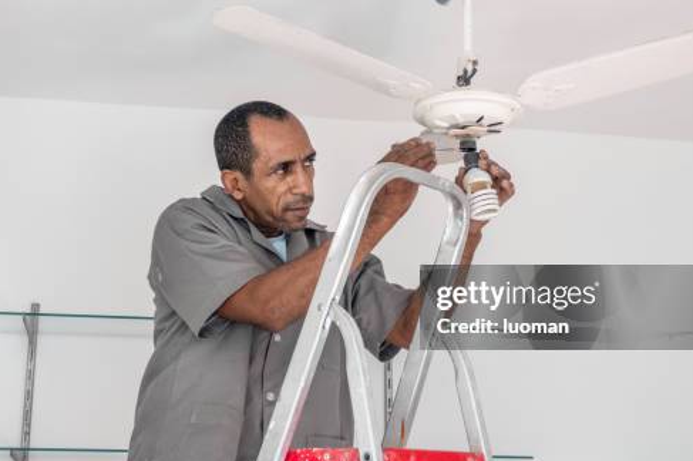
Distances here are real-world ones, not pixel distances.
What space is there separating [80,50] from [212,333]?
114 centimetres

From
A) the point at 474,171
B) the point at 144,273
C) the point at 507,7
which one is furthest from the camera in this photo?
the point at 144,273

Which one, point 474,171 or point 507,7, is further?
point 507,7

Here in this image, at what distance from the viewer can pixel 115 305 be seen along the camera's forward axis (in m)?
2.56

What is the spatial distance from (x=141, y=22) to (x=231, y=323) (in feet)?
3.18

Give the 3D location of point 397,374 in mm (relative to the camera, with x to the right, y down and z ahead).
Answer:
(131, 369, 2688)

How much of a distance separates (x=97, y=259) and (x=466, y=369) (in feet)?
4.73

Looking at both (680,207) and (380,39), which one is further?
(680,207)

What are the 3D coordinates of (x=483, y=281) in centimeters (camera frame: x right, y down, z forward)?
(37, 14, 286)

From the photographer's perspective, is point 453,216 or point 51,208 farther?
point 51,208

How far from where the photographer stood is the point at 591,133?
2940 millimetres

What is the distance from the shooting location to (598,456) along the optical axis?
8.95 feet

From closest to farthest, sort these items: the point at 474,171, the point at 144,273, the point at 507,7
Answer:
the point at 474,171, the point at 507,7, the point at 144,273

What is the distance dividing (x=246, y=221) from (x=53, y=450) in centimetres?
106

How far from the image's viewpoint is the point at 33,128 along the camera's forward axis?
2675 millimetres

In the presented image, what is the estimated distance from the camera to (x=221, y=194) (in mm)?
1674

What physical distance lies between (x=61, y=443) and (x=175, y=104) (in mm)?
900

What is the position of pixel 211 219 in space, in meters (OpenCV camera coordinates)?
(-0.20, -0.02, 1.57)

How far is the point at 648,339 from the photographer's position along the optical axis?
2.85 meters

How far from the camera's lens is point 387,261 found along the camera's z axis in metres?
2.74

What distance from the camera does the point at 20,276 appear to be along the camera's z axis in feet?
8.42

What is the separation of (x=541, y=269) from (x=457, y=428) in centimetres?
50

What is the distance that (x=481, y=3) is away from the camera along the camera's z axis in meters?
2.14
